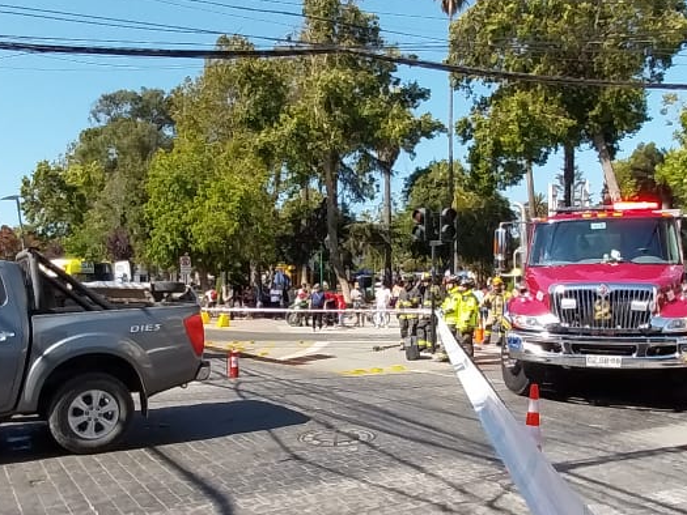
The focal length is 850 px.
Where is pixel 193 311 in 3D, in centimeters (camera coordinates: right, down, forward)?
(-149, 55, 831)

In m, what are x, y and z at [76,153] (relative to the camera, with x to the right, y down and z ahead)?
(-18.68, -7.08, 59.55)

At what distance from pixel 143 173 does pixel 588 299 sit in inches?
1586

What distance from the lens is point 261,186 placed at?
35.6 metres

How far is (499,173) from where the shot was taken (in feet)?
106

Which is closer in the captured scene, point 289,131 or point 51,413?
point 51,413

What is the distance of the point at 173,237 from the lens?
3481cm

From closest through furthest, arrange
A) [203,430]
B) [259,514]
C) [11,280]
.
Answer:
[259,514]
[11,280]
[203,430]

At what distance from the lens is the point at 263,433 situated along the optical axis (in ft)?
27.4

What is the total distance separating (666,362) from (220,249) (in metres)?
26.0

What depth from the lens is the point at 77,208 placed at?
5417 cm

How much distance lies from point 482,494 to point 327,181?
26639 mm

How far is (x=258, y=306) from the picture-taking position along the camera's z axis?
30.5 metres

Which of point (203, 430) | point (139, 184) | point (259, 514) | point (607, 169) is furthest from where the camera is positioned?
point (139, 184)

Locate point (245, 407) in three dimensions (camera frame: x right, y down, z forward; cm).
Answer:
(-118, 180, 994)

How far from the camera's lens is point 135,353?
24.9 ft

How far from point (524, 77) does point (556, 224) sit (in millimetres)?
2961

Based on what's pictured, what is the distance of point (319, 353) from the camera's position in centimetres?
1720

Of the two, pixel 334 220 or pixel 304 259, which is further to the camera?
pixel 304 259

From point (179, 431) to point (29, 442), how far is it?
144cm

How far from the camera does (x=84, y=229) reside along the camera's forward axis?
2017 inches

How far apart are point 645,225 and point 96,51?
738 centimetres

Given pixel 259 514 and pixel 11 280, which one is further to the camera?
pixel 11 280
